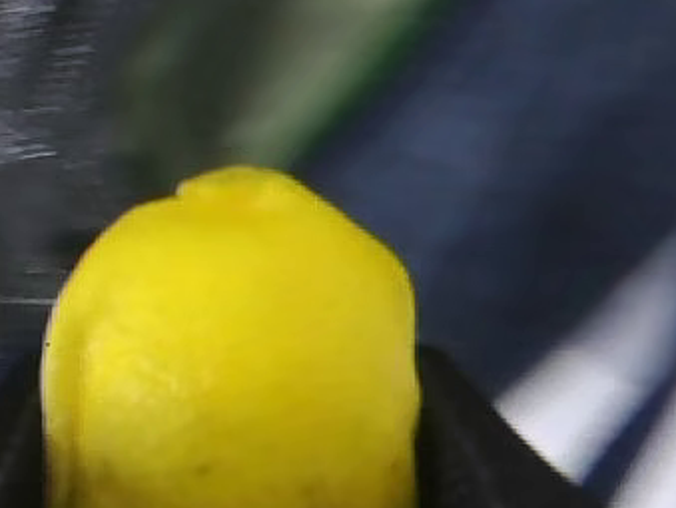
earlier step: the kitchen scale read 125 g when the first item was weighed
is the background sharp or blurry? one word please blurry
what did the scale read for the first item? 125 g
If you measured straight from the lemon at 226,463 to the point at 50,397 with a ruler, what would you get, in cm? Return JSON. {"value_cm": 2.2}
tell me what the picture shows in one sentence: a close-up of a yellow lemon between dark gripper fingers, with a blurry background of dark blue, green and white areas.
So how far away from us is the point at 242,497 in this picture, in cm? Return JSON. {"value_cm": 8.8}
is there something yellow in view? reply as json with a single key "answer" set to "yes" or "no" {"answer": "yes"}
What is the distance between the point at 320,493 and the point at 62,395, measured point to point, in cm? Return JSON. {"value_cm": 2.8}
